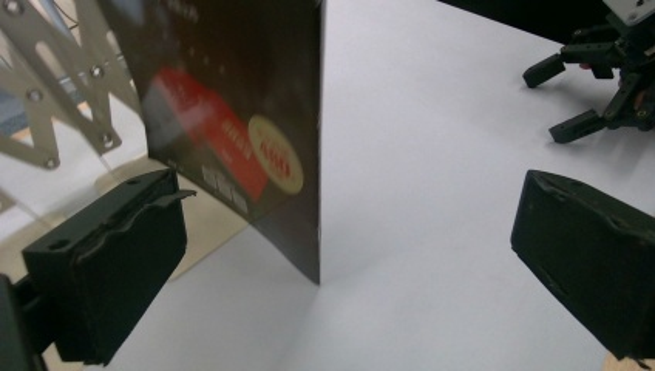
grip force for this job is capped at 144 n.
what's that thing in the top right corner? it looks like another robot gripper with black fingers.
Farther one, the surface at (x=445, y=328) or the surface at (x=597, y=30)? The surface at (x=597, y=30).
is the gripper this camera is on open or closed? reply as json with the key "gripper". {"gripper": "open"}
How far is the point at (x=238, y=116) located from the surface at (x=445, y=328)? 19.7 cm.
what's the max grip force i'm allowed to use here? the grip force is capped at 144 n.
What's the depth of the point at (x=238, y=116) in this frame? 17.2 cm.
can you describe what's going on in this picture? a dark, glossy panel with a red shape and a pale oval on it stands upright on a white surface, between two black gripper fingers. a metal criss-cross lattice is on the left, and some black jointed robot parts are at the top right.
